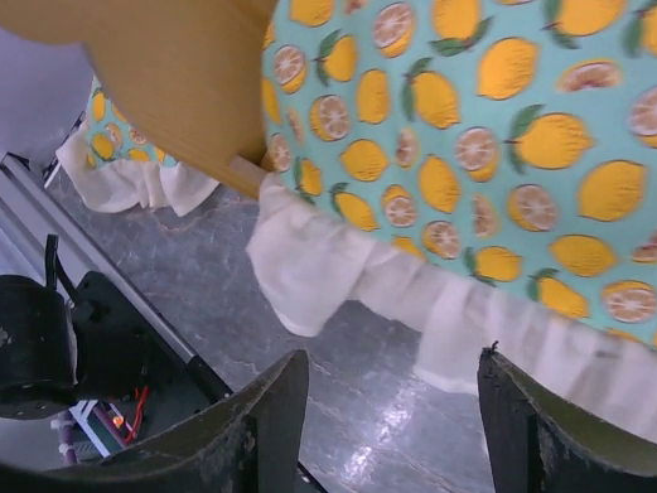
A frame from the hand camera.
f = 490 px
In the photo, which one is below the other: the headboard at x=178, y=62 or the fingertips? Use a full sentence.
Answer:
The fingertips appear below the headboard at x=178, y=62 in the photo.
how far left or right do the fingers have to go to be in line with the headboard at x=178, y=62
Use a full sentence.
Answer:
Measured left/right from the fingertips, the headboard sits 10.6 cm to the left.
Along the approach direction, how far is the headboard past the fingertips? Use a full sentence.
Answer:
The approach depth from the fingertips to the headboard is about 17.0 cm.
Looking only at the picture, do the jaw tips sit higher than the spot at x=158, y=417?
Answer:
Yes.
